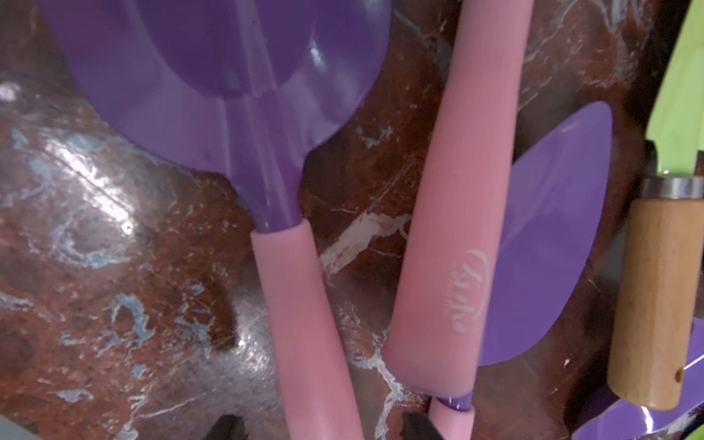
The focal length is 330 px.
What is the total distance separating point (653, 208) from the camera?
13.9cm

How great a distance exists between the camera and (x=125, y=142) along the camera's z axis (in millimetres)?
80

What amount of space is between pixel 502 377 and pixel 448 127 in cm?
12.4

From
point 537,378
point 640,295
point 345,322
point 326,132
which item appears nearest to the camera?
point 326,132

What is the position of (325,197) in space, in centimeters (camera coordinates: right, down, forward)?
(-0.9, -0.6, 10.4)

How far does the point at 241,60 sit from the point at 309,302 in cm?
5.9

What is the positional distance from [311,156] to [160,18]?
47 millimetres

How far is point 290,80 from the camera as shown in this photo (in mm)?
89

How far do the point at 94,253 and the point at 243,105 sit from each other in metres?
0.055

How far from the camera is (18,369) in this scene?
84mm

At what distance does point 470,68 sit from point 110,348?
0.412 ft

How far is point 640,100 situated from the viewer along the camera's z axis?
13.7 centimetres

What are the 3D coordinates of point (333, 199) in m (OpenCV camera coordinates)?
(-0.006, -0.006, 0.105)

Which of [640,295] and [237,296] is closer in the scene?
[237,296]

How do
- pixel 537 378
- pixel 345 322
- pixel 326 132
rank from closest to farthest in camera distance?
pixel 326 132 → pixel 345 322 → pixel 537 378

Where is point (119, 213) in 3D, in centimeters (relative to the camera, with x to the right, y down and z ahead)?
(-6.3, -0.2, 8.3)

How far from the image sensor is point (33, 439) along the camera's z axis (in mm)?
90

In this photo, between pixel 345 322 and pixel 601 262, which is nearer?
pixel 345 322

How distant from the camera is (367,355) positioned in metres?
0.128

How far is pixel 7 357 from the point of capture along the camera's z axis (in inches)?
3.24

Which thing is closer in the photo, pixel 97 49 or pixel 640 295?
pixel 97 49

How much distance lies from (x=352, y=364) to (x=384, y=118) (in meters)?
0.085

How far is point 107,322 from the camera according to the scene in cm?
9.0
